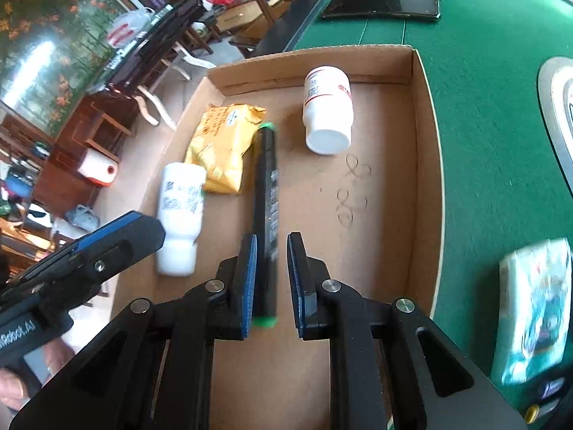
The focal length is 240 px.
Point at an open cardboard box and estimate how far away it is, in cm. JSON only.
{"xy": [425, 169], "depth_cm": 11.3}
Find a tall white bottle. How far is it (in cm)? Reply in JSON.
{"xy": [182, 216], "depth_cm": 14.8}
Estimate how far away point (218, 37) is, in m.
2.17
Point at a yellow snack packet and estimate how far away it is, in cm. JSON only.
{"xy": [225, 145], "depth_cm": 16.4}
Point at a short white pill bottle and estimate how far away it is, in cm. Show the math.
Position in the image: (328, 109)
Endpoints: (302, 110), (353, 110)
Apparent size = 353 - 302 = 51 px
Physical size ~ 3.0 cm
Depth = focal length * physical size / apparent size = 240 * 3.0 / 51 = 14.1 cm
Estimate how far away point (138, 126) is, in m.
2.20
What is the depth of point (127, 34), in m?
1.17
